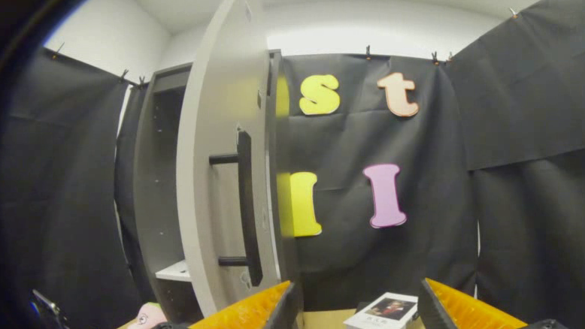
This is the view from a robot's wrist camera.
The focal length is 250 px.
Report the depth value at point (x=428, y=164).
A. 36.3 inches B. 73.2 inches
A. 36.3 inches

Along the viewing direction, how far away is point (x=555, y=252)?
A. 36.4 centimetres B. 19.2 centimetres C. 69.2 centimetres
A. 36.4 centimetres

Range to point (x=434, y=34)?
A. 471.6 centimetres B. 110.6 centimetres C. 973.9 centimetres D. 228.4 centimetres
B. 110.6 centimetres

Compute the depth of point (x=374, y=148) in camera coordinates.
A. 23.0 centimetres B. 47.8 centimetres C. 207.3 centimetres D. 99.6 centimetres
D. 99.6 centimetres

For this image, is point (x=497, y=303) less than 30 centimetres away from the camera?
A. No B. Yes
A. No

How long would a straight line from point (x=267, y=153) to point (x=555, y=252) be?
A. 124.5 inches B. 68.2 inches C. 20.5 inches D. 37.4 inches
D. 37.4 inches

